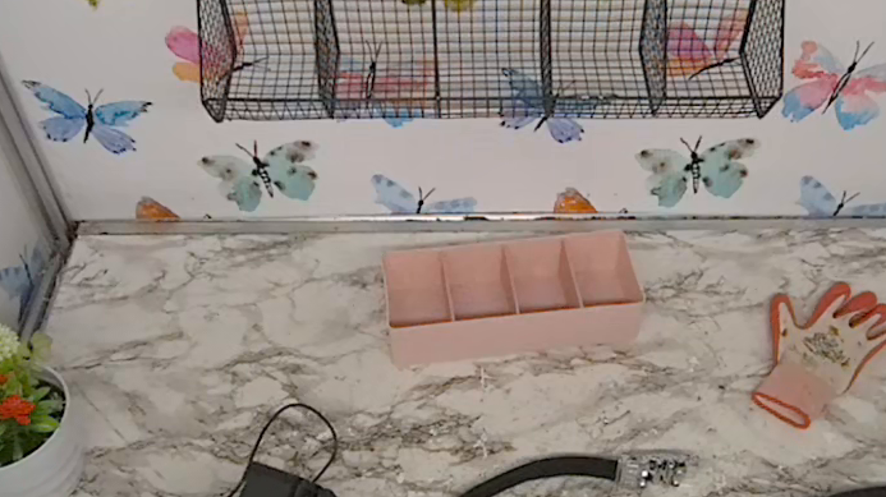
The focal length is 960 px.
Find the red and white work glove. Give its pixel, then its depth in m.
(815, 359), 1.089 m
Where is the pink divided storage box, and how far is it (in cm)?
(526, 293), 116.5 cm
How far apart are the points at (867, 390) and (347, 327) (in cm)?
59.5
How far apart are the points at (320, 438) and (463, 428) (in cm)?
15.4
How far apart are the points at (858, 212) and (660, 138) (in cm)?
29.2
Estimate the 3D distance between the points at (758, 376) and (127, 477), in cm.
69.5
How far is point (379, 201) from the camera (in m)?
1.262
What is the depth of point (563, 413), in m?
1.050
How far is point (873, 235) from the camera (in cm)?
122.7
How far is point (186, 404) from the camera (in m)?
1.064
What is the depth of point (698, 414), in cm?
106.0
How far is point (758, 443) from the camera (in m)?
1.028
